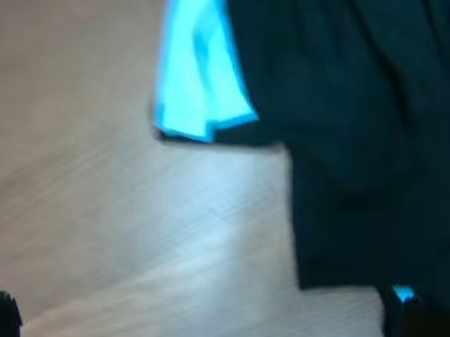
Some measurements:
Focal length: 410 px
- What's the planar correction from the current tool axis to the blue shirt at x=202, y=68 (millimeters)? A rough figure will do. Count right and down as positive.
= [-6, -13]
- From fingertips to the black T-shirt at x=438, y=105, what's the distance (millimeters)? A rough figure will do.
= 246
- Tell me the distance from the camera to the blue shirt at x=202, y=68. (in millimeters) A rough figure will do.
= 296
